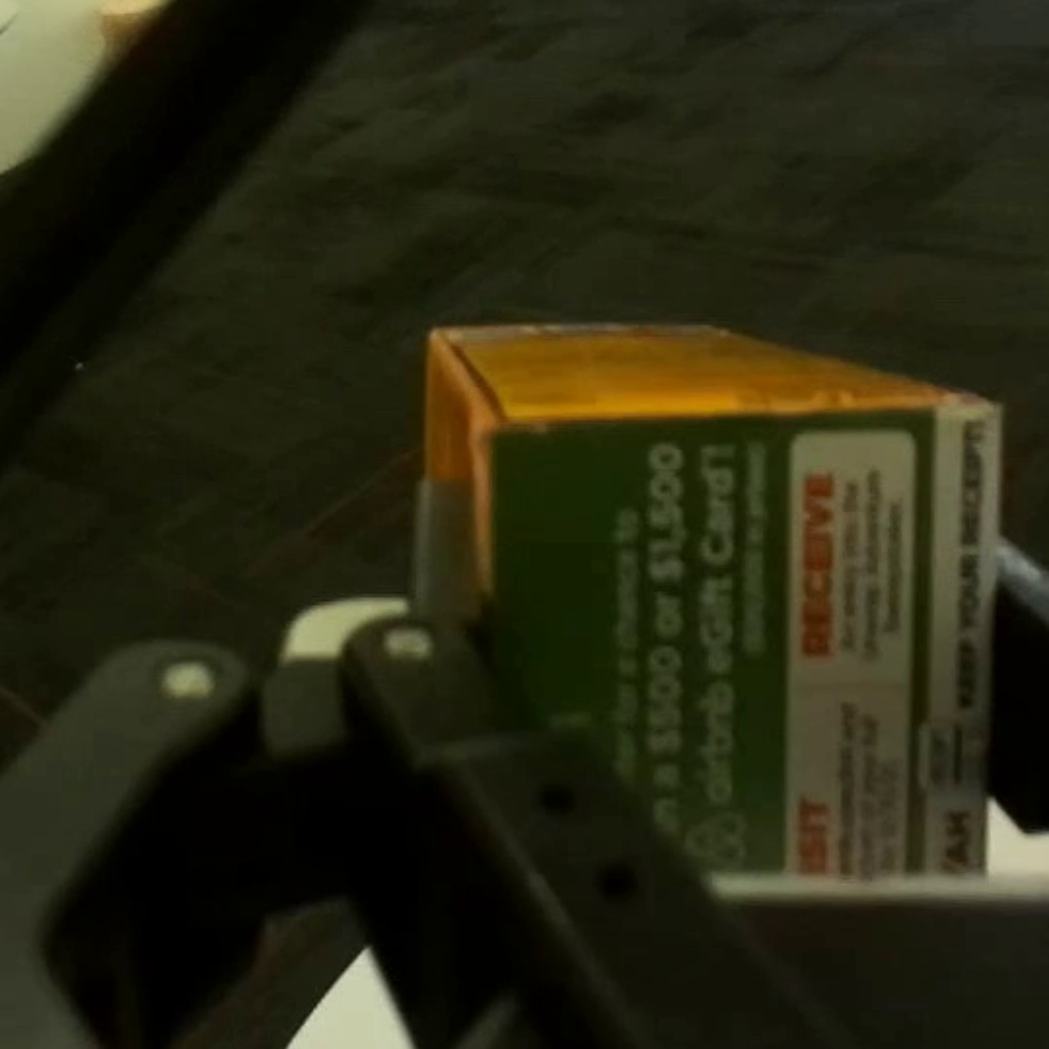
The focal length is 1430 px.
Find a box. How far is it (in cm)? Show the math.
Pixel: (738, 493)
Edge pixels: (485, 594), (991, 608)
Apparent size = √((991 − 485)² + (608 − 594)²) = 506 px
True size ≈ 4.9 cm
Distance from the camera = focal length × true size / apparent size = 1430 × 4.9 / 506 = 13.8 cm
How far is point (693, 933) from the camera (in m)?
0.08
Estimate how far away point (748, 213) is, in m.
2.93
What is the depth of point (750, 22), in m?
4.00
